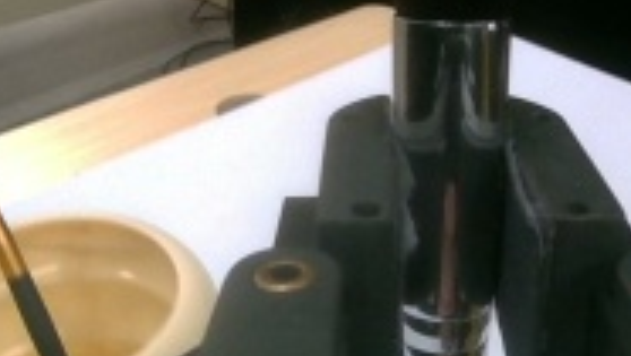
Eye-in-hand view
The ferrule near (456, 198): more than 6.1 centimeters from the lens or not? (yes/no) Yes
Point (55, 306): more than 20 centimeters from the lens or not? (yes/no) Yes
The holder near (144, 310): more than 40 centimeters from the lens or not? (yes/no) No
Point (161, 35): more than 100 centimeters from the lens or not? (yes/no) Yes
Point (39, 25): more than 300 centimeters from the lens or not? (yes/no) No
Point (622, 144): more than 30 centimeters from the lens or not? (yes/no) Yes
